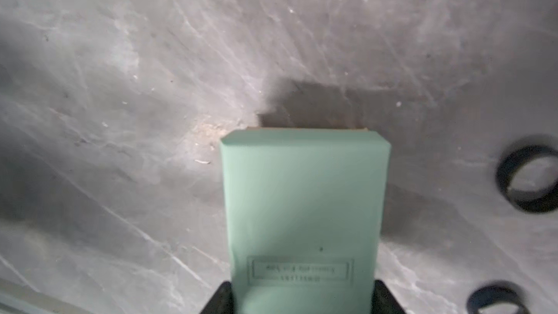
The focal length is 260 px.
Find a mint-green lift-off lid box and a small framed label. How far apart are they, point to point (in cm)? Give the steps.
Mint-green lift-off lid box: pixel (305, 179), depth ~ 8.2 cm
Small framed label: pixel (269, 269), depth ~ 8.8 cm
Difference in the image plane ~ 3.2 cm
Depth difference = 8.8 - 8.2 = 0.6 cm
Straight-line distance = sqrt(difference in the image plane**2 + depth difference**2) = sqrt(3.2**2 + 0.6**2) = 3.3 cm
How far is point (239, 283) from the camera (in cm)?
9.0
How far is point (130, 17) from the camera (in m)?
0.103
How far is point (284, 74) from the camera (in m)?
0.100
